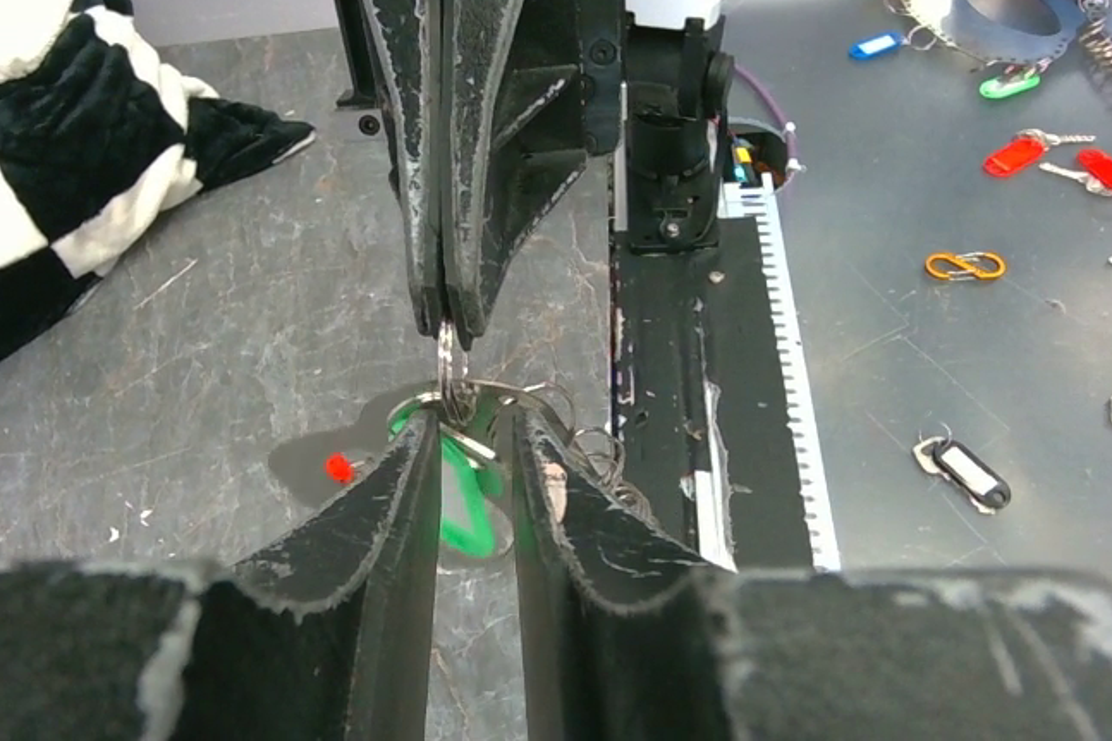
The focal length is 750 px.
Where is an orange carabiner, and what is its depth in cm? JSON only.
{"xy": [978, 267], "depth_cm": 53.0}
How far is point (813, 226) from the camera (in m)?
0.58
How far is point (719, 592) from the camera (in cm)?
3.3
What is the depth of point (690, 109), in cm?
52.8
